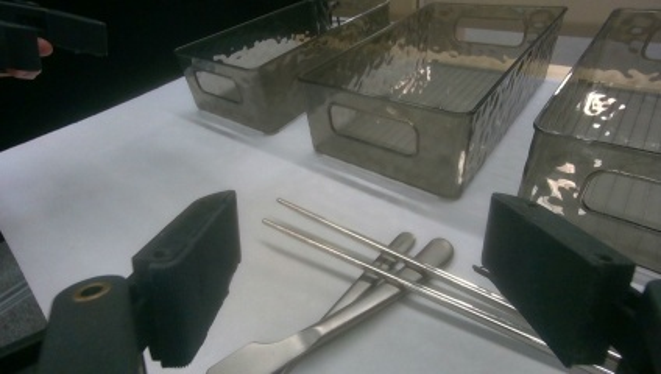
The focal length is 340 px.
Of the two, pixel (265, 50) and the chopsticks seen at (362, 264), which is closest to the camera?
chopsticks seen at (362, 264)

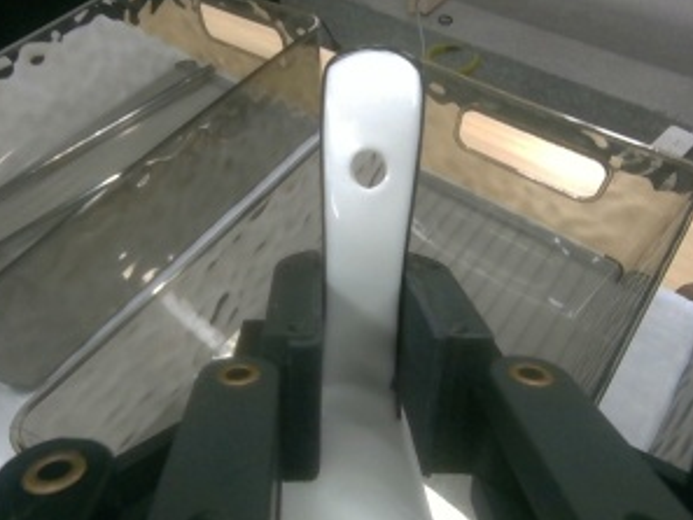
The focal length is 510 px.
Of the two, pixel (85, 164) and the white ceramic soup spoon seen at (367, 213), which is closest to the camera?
white ceramic soup spoon seen at (367, 213)

